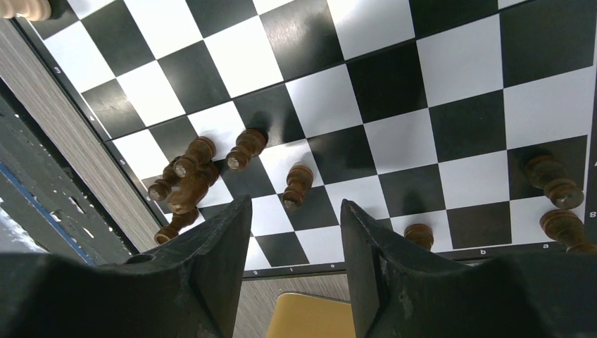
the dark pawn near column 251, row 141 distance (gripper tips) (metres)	0.042
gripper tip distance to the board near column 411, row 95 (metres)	0.076
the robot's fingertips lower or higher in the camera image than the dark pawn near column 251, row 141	lower
